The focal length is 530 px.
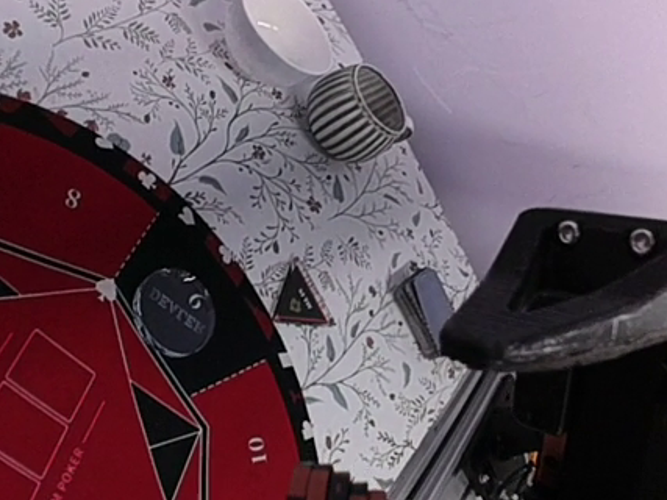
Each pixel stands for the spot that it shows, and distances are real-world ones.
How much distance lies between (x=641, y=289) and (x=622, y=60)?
644 millimetres

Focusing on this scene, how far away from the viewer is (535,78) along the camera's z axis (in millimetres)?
667

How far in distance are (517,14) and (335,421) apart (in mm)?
571

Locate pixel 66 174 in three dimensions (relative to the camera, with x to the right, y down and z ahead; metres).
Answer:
(-0.178, -0.051, 0.323)

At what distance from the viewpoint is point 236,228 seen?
0.427 metres

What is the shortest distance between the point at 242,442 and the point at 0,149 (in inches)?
10.00

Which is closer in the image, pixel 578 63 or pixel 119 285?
pixel 119 285

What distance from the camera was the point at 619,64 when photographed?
59.8 centimetres

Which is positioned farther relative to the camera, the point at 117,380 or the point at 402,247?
the point at 402,247

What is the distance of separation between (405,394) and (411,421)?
0.090 ft

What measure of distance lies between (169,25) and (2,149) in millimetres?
221

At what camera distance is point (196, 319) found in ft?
1.159

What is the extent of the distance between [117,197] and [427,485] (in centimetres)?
38.3

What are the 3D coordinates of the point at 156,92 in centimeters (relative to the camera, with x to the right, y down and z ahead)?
(-14.6, -13.0, 41.2)

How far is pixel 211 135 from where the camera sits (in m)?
0.444

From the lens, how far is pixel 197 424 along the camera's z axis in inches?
12.97

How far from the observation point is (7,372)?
250 millimetres

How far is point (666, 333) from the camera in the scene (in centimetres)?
9.3

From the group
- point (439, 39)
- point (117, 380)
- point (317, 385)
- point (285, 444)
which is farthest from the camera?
point (439, 39)

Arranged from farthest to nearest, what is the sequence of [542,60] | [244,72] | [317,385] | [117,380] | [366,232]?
[542,60]
[366,232]
[244,72]
[317,385]
[117,380]

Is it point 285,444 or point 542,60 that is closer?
point 285,444

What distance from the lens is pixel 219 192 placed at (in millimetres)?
426

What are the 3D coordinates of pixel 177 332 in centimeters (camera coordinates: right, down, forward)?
(-10.3, 5.3, 33.8)
